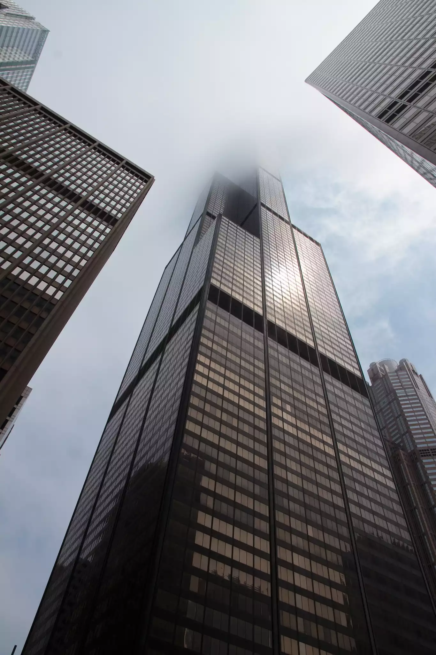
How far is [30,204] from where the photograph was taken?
64.7m

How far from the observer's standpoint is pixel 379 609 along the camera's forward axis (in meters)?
59.8

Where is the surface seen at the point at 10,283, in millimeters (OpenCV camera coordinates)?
(-23774, -4985, 48844)

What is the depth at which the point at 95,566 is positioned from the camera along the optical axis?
6981 centimetres

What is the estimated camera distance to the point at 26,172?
72.3 m

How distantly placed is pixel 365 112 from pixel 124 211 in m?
48.6

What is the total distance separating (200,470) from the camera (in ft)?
193

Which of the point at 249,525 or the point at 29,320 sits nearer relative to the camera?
the point at 29,320

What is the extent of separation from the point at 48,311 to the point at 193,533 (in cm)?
3157

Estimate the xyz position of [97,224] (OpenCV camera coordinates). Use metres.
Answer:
(-20.00, -17.16, 70.94)

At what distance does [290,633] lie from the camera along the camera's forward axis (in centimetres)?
4925

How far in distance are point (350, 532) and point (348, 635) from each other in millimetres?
15810

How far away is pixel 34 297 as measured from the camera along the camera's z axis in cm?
4969

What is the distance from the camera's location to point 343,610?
5575cm

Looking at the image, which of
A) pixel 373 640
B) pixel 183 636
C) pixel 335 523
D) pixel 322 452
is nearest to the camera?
pixel 183 636

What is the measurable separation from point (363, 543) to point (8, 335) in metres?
59.9

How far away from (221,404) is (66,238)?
3570cm

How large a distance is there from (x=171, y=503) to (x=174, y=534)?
3726 mm

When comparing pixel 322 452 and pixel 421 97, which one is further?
pixel 322 452

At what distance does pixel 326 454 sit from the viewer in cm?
7869

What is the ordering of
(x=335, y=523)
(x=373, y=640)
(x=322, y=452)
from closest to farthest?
(x=373, y=640)
(x=335, y=523)
(x=322, y=452)

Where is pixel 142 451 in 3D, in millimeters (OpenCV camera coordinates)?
(-13611, 22255, 76812)

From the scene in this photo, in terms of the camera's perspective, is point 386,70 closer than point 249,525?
No
